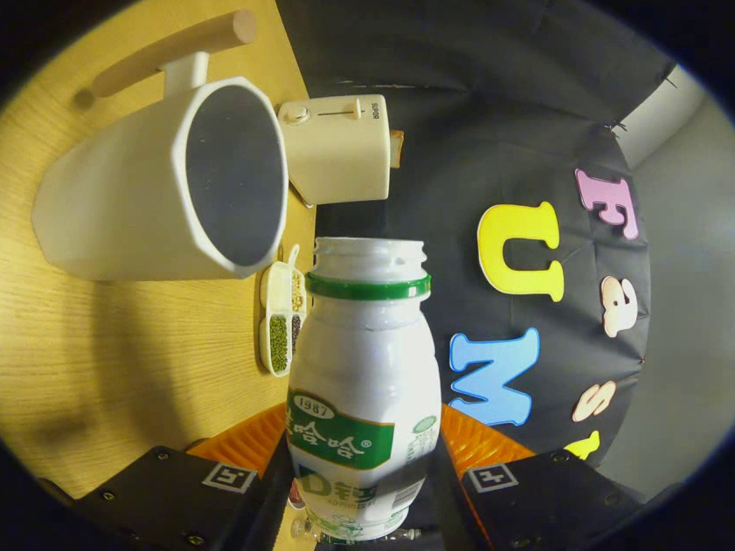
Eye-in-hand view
What's the camera's distance to the little divided dish at 280,318?
Approximately 39.6 cm.
I'd like the distance from the camera to the white cup at 167,191.
The camera is 5.8 cm from the white cup at 167,191.
I'd like to know the distance between the bottle at 364,383 and the white cup at 167,191.
Best guess: 8.2 cm.
Is pixel 514,254 located more distant from the camera compared to the bottle at 364,383? (Y/N)
Y
Depth of pixel 318,178 from the viewer?
That's 49.4 cm.
Which is farther away in this picture, pixel 312,443 or pixel 211,306?
I think pixel 211,306.
How far does the camera sit from pixel 544,198?
Pixel 544,198 sits about 85.1 cm away.
Please report the distance between the lens and pixel 605,327.
Its depth is about 76.0 cm.
